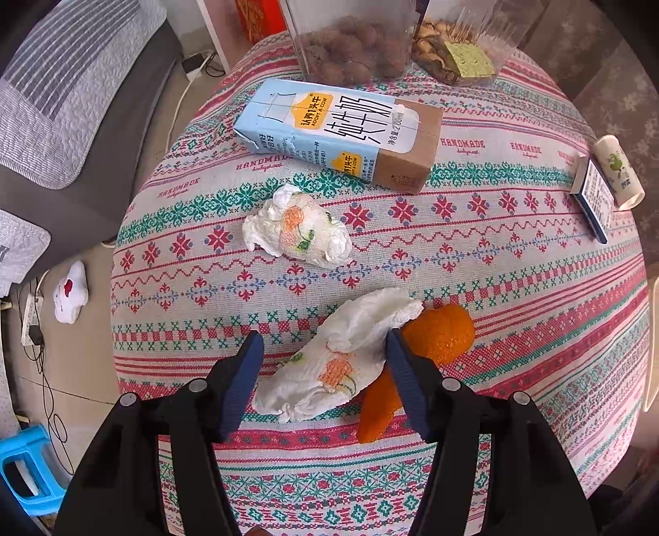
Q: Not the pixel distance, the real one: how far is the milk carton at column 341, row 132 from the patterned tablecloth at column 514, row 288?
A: 146 mm
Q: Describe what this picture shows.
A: A black two-fingered gripper reaches over a table with a festive patterned cloth, which holds two crumpled white items, orange objects, a carton lying on its side and clear containers of brown food.
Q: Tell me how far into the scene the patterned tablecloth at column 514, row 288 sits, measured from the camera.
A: 134 mm
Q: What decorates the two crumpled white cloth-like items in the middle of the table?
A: They have orange flower-like designs with bits of green.
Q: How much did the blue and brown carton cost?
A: The photo doesn't show a price for the carton, so I can't tell.
